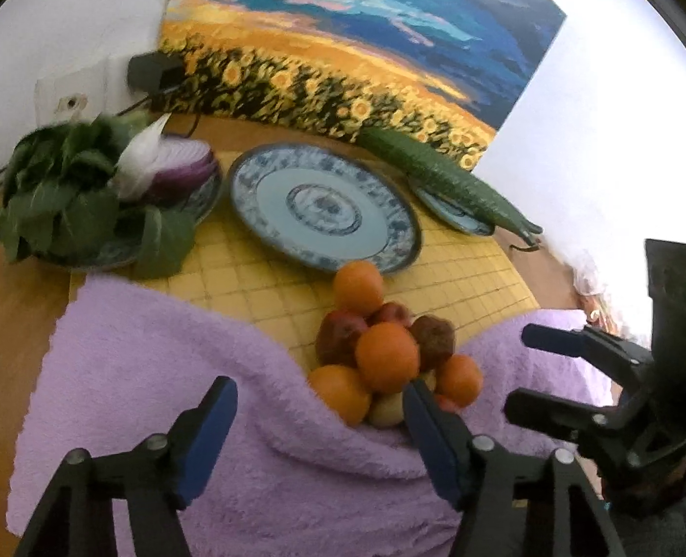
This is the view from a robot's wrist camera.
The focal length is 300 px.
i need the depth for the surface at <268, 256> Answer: 0.210m
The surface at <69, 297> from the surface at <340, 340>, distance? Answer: 0.172m
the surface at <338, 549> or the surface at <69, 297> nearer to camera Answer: The surface at <338, 549>
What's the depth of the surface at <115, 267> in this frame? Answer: 0.152m
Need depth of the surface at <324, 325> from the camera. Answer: 0.164m
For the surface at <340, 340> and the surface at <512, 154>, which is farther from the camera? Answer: The surface at <512, 154>
